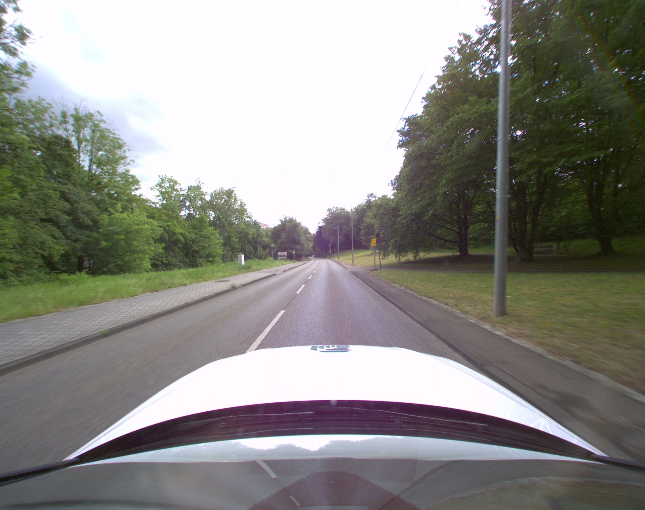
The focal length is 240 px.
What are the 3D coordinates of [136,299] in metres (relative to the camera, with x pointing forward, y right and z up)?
(8.73, -6.87, -1.65)

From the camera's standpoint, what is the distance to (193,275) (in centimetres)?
1527

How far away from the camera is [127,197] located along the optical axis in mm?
26221

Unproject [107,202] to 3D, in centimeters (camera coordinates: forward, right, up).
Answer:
(2332, -2120, 487)

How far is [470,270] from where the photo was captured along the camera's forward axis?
52.5 ft

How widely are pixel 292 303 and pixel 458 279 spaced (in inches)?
264

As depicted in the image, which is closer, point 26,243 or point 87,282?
point 87,282

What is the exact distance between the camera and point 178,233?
3571cm

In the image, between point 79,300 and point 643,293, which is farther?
point 79,300

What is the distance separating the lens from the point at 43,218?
1807cm

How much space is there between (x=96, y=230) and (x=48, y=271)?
7.45 metres

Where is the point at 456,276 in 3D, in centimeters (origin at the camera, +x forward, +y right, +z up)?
(1082, 580, -102)

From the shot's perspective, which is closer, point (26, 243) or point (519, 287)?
point (519, 287)

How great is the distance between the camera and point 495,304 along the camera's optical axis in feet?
16.5

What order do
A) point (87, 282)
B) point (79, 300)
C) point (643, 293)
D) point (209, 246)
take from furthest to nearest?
point (209, 246)
point (87, 282)
point (79, 300)
point (643, 293)

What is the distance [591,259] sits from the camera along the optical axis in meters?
12.6

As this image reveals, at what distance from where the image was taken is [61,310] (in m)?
6.97

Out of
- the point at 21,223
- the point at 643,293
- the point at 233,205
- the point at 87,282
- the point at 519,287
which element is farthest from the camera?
the point at 233,205

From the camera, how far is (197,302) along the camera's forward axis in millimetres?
8412

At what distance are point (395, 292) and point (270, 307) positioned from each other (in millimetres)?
4472

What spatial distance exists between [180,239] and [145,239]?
38.0 feet

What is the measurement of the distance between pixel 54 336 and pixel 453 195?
66.2 feet

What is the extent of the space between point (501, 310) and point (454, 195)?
13663 millimetres
